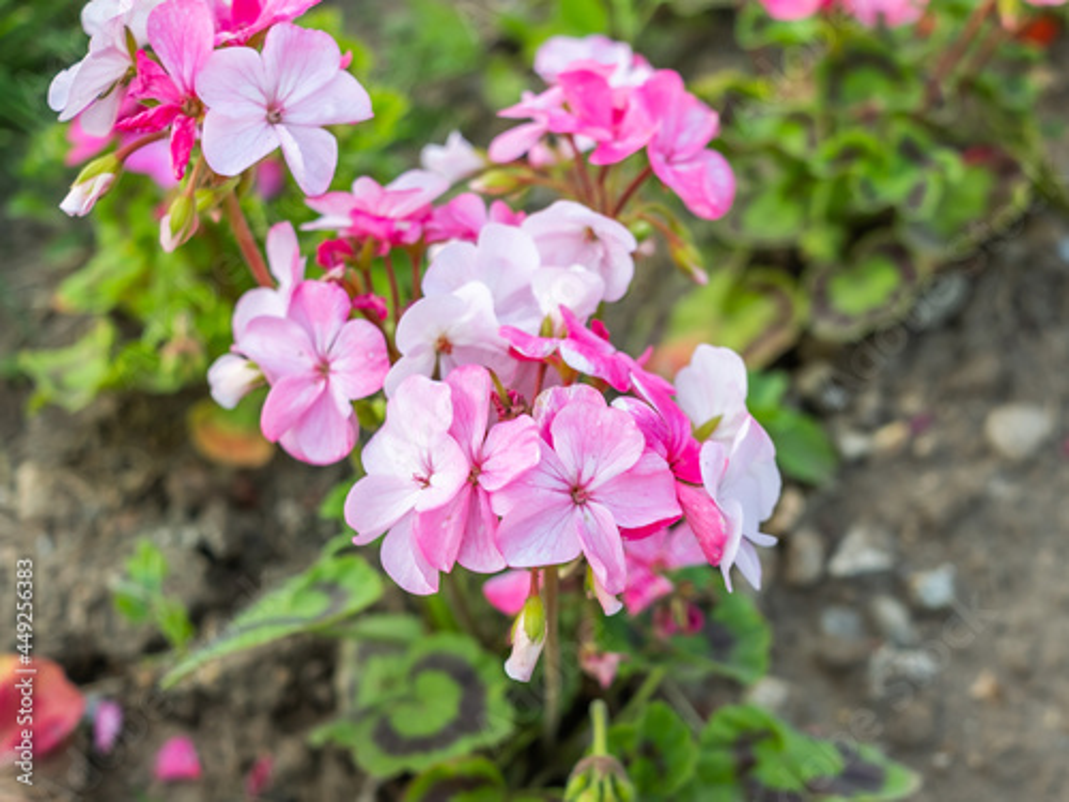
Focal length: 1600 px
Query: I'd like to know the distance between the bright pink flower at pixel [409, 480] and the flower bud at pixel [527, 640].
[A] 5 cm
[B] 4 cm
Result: [B] 4 cm
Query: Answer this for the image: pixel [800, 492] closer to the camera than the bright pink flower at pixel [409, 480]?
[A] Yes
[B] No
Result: [B] No
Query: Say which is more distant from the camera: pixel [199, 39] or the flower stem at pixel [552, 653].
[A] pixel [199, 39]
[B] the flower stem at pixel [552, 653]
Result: [B] the flower stem at pixel [552, 653]
